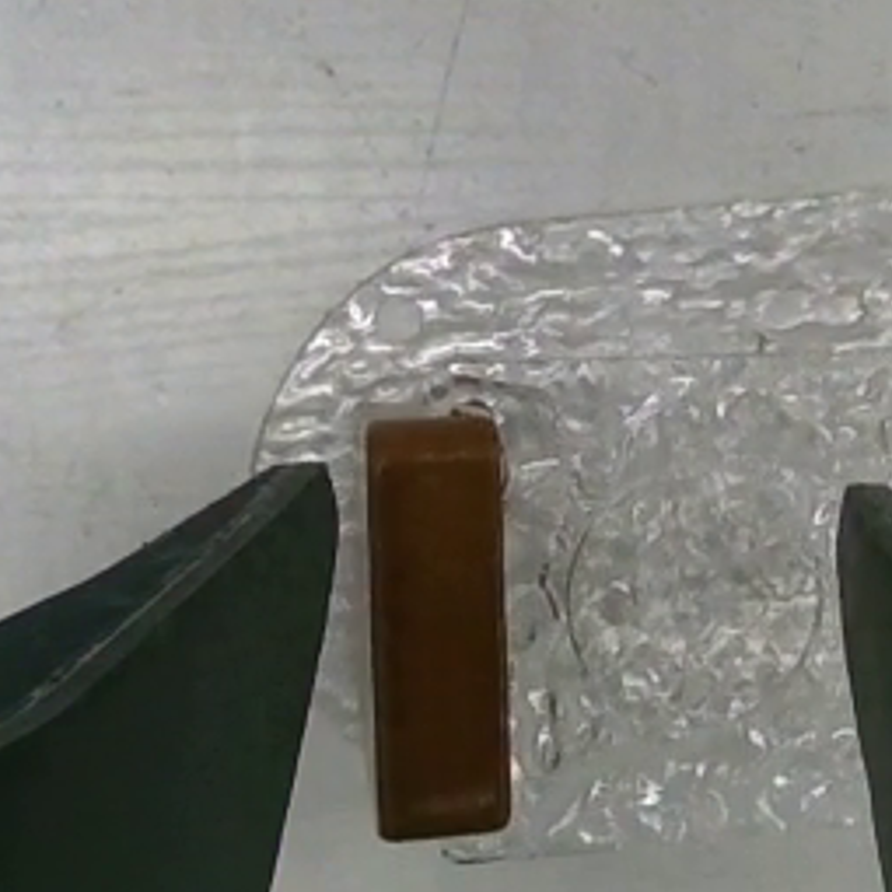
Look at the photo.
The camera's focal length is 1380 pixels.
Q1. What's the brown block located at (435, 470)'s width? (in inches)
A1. 0.7in.

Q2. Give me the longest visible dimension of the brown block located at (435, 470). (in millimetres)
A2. 57mm.

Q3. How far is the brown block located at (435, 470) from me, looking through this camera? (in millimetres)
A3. 187mm.

